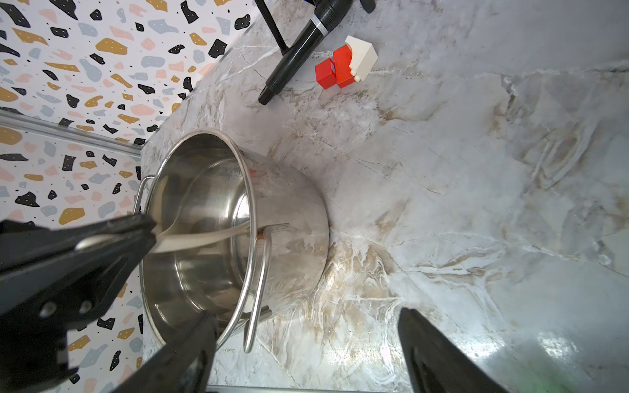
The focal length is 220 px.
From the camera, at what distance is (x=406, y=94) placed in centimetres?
30.8

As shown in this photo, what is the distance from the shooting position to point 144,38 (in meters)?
0.540

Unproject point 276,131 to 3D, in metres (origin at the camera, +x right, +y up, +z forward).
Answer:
(-0.066, 0.119, 0.443)

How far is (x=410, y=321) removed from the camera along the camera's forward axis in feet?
0.286

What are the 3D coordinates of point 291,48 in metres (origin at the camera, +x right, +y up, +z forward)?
(-0.034, 0.251, 0.405)

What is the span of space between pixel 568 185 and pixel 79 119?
109.8 cm

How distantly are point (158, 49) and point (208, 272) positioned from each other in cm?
55.6

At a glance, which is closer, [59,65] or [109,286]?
[109,286]

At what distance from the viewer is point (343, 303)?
0.328 m

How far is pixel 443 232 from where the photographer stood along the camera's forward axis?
0.268 m

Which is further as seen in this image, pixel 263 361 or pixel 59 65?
pixel 59 65

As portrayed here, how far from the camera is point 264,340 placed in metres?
0.400

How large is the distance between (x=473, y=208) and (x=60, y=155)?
1067mm

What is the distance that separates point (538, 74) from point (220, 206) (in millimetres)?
473

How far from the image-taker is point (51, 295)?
0.132m

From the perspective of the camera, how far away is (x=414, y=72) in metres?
0.305

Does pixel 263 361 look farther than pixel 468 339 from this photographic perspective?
Yes
